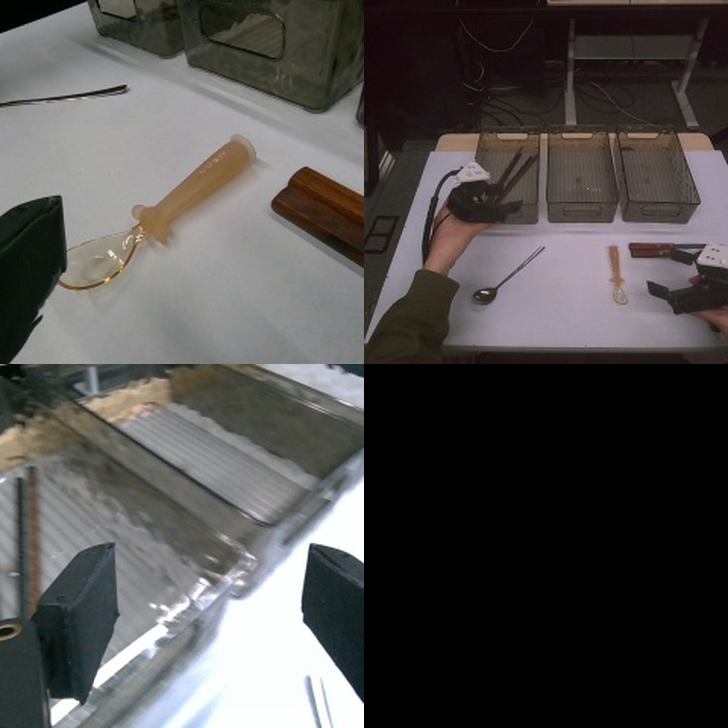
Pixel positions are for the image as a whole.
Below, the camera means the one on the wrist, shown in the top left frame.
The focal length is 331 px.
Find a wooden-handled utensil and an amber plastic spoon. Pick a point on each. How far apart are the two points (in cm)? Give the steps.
Wooden-handled utensil: at (331, 212), depth ≈ 15.9 cm
Amber plastic spoon: at (170, 212), depth ≈ 18.2 cm
Difference in the image plane ≈ 7.9 cm
Depth difference = 18.2 - 15.9 = 2.3 cm
Straight-line distance = √(difference in the image plane² + depth difference²) = √(7.9² + 2.3²) = 8.2 cm
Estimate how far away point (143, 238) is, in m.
0.177
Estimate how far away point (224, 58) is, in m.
0.268
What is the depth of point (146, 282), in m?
0.160
